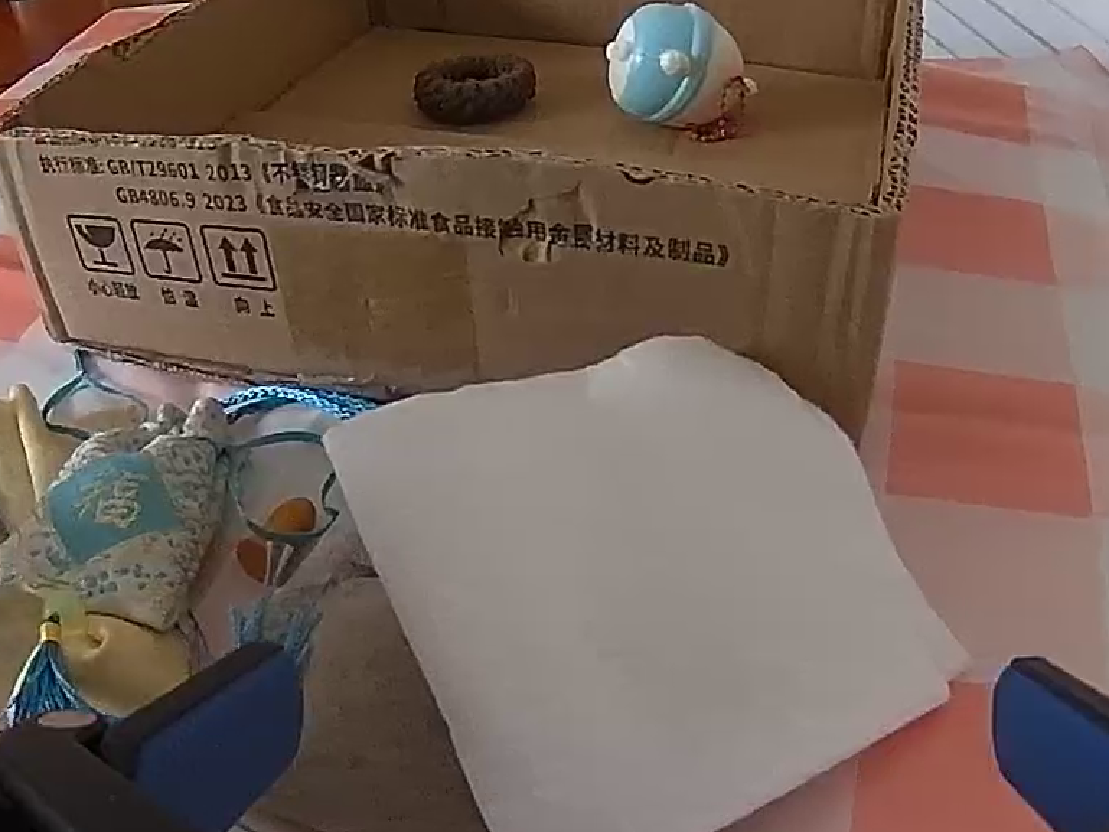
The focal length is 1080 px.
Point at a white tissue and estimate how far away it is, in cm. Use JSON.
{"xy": [659, 607], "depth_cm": 19.8}
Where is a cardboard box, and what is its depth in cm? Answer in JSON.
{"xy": [235, 191], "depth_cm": 25.4}
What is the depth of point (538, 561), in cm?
20.1
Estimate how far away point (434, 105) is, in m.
0.39
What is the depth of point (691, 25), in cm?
36.9
